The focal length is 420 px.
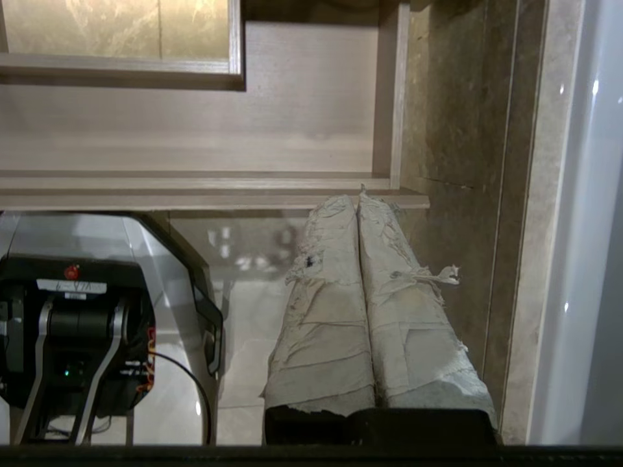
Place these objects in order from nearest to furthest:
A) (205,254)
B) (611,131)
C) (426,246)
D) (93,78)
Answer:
(611,131) → (93,78) → (426,246) → (205,254)

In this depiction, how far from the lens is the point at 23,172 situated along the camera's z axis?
0.736m

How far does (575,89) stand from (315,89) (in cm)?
42.9

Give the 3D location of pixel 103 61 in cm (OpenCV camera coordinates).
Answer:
(-30.7, -25.3, 61.4)

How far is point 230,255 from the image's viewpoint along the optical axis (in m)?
1.085

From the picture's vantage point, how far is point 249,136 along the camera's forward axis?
78.3 cm

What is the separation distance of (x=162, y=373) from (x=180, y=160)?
0.445 meters

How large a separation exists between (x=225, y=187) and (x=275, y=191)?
0.272ft

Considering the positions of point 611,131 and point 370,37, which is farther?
point 370,37

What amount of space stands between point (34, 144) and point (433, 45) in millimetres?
761

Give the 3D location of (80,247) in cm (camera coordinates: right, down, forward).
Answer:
(-43.9, 2.7, 79.1)

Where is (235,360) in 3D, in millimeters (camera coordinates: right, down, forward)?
(-210, 350, 1143)

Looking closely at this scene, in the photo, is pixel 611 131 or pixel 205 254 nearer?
pixel 611 131

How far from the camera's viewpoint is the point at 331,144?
0.808m

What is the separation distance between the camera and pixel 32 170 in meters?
0.738

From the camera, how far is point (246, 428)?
1.178m

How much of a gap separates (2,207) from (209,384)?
535 millimetres

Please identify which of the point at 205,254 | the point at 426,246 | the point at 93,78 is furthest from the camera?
the point at 205,254

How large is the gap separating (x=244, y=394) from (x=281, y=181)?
695mm

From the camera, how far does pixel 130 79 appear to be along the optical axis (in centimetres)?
70.4

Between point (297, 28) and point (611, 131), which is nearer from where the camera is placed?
point (611, 131)

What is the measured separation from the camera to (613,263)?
0.546 metres

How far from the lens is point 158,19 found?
36.95 inches
